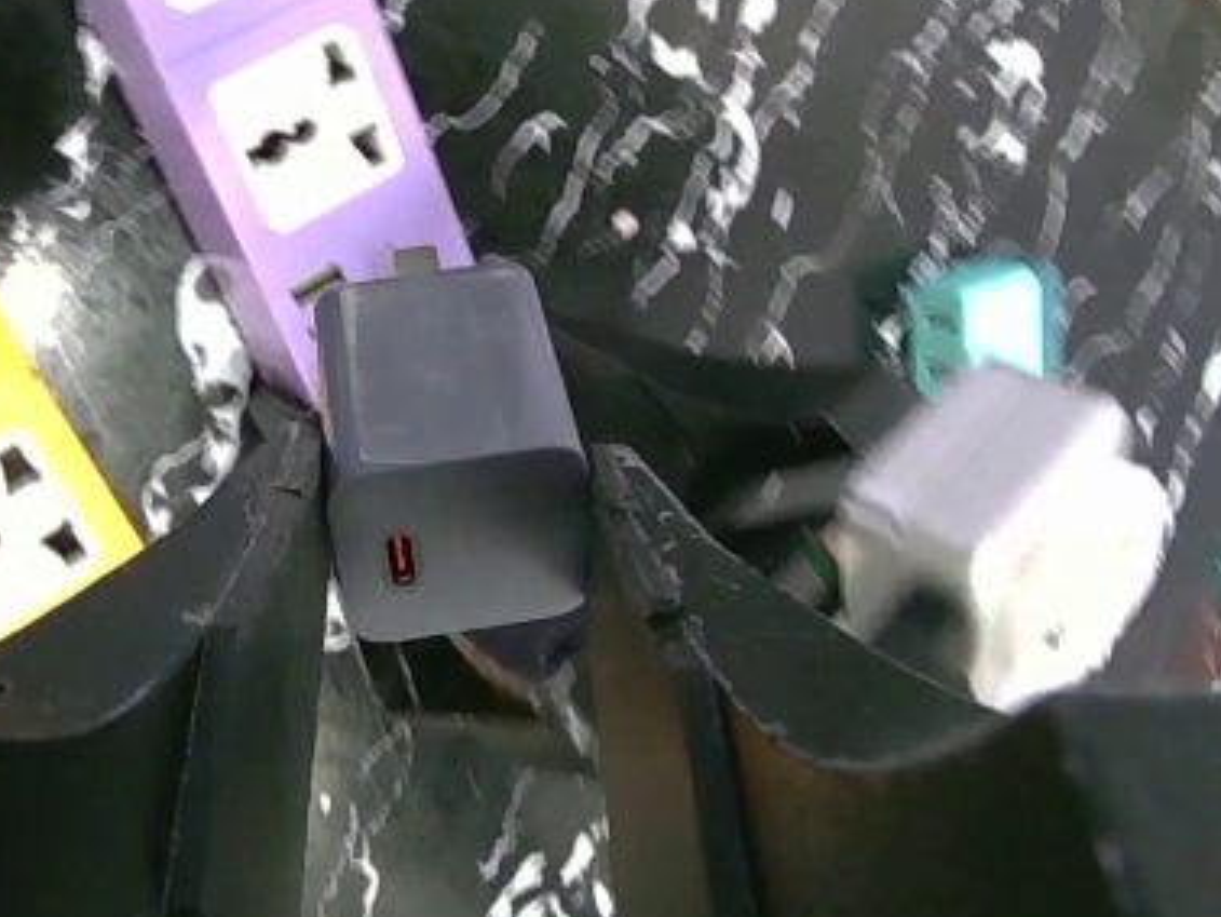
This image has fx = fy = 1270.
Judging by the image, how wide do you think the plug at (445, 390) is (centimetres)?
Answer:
That'd be about 2.6 cm.
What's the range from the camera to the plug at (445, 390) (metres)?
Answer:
That's 0.139 m.
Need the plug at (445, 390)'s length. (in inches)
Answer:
Around 1.7 in long.
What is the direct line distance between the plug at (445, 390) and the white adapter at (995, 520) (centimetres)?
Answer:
Looks like 8.2 cm.
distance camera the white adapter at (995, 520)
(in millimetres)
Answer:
The camera is 169 mm from the white adapter at (995, 520).
